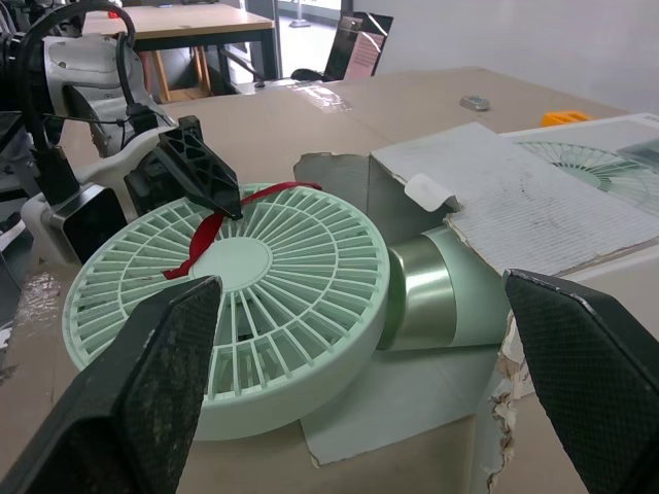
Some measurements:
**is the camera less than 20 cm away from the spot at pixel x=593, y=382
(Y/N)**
Y

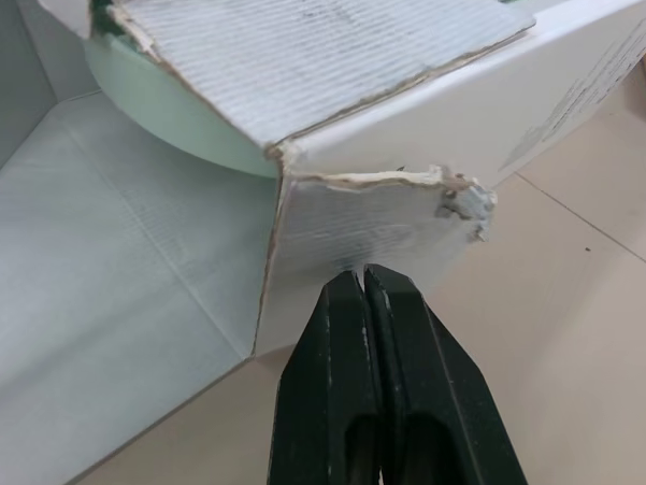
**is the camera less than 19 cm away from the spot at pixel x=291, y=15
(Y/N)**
Y

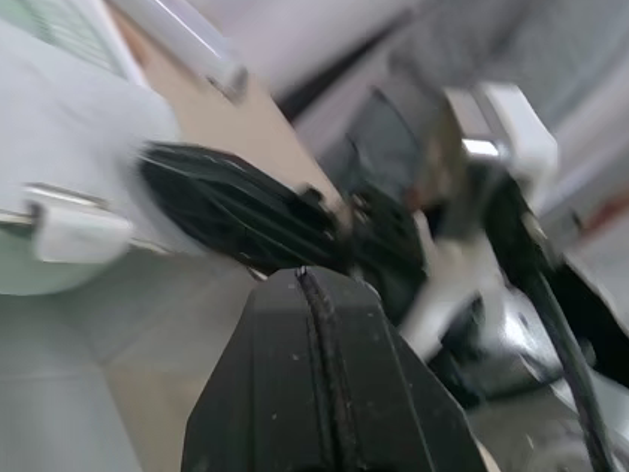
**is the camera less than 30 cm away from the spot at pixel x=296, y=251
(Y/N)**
Y

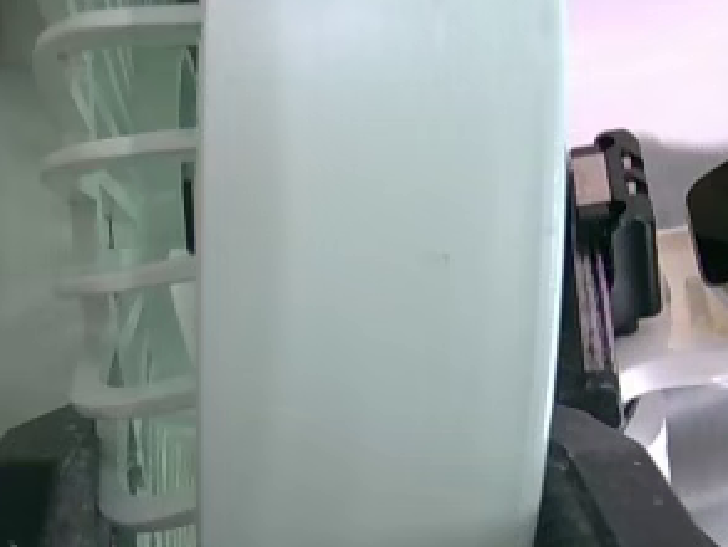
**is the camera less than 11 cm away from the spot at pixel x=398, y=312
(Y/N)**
Y

